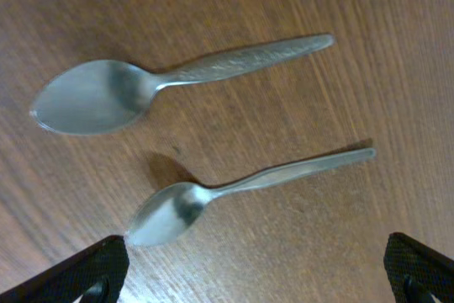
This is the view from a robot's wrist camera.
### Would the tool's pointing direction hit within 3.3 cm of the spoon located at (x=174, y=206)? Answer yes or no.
no

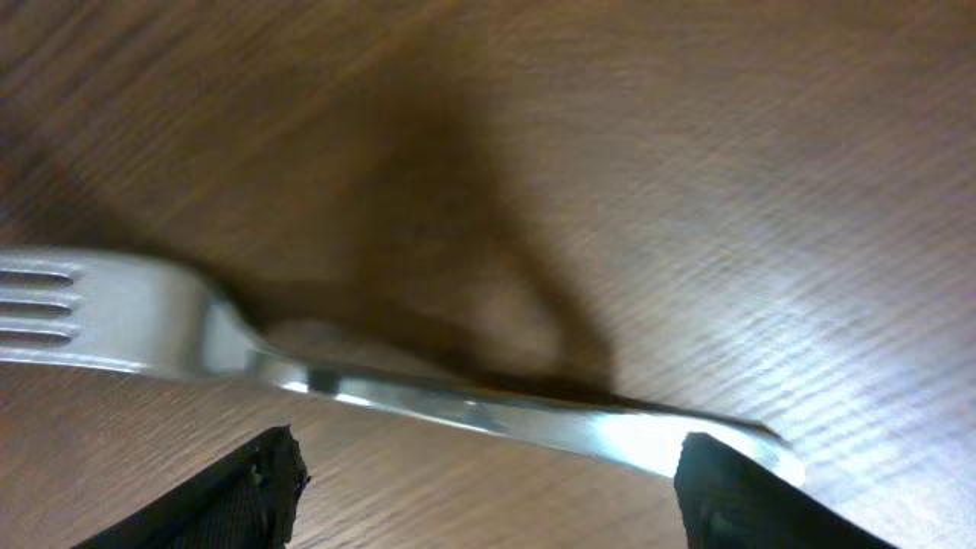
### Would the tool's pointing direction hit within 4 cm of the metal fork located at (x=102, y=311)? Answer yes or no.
no

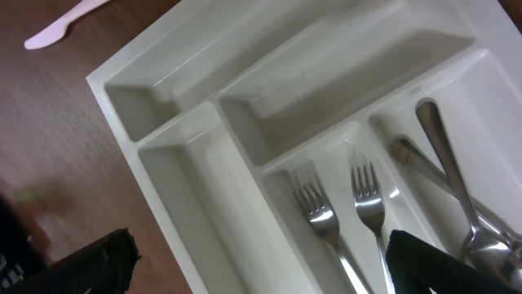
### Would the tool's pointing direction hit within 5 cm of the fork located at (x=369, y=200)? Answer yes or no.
no

